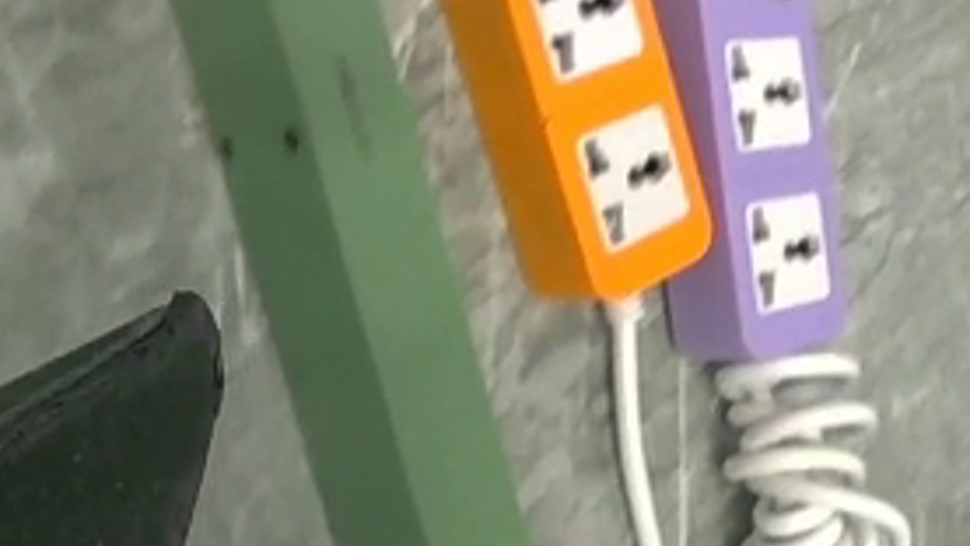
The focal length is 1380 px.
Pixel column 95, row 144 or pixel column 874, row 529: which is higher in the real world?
Pixel column 874, row 529

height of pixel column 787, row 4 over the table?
3.2 cm

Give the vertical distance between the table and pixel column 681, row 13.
2.4 cm

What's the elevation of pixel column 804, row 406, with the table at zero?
3.9 cm

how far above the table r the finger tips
20.7 cm

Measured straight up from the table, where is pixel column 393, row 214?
4.6 cm

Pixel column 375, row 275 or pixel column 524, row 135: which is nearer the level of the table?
Pixel column 524, row 135

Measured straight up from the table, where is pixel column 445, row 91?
0.0 cm

